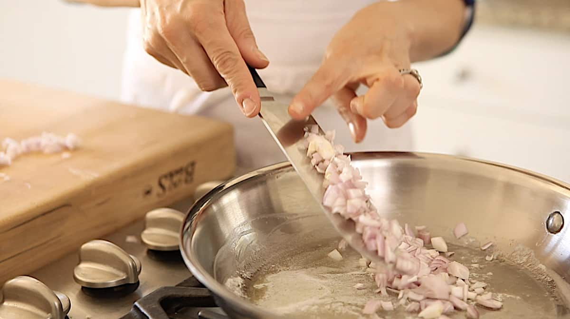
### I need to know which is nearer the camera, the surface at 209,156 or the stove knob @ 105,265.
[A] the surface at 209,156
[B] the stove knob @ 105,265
B

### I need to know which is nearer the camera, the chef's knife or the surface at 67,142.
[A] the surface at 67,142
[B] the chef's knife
B

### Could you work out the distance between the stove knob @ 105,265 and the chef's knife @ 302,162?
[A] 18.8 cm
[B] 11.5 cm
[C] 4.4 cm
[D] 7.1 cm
A

